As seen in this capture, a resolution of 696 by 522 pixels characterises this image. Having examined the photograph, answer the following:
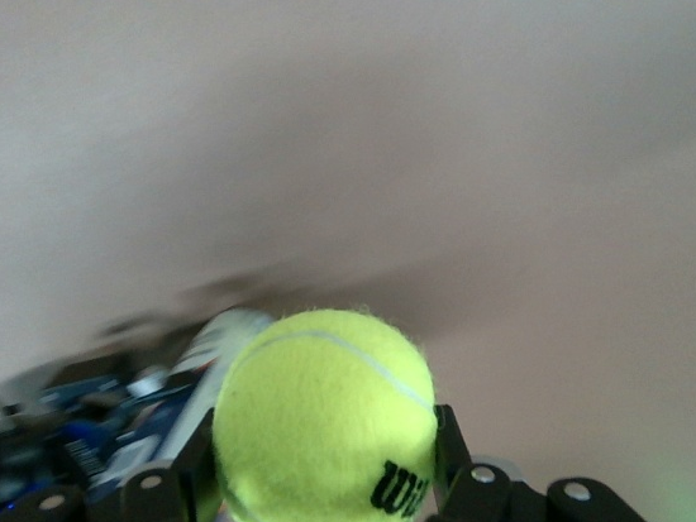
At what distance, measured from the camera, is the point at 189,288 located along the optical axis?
437 mm

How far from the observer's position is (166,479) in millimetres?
116

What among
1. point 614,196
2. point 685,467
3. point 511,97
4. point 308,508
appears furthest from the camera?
point 685,467

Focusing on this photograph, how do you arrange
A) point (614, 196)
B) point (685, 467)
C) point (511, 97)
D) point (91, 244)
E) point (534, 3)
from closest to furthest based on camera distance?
point (534, 3) → point (511, 97) → point (614, 196) → point (91, 244) → point (685, 467)

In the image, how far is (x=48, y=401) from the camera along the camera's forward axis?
13.48 inches

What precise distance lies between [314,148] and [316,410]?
272 millimetres

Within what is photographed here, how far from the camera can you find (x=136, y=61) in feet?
1.15

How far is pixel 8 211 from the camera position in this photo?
16.35 inches

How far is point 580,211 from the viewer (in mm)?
371

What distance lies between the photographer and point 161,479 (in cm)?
11.5

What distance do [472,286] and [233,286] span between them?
0.675 ft

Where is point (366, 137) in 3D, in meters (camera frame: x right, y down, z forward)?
(0.014, -0.092, 0.361)

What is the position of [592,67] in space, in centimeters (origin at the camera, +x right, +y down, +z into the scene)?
(16.7, -13.2, 32.3)

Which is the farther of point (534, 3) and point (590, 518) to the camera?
point (534, 3)

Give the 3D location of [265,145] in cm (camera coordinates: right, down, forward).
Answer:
(-6.3, -8.7, 37.1)

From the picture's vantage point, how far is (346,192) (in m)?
0.38

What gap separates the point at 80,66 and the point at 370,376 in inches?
13.65

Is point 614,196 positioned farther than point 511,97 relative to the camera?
Yes

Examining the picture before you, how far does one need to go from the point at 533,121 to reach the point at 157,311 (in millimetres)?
356

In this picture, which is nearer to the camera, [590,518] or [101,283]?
[590,518]

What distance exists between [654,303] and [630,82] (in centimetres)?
18.7

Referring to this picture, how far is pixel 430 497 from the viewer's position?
407 millimetres

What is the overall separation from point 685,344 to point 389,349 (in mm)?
399
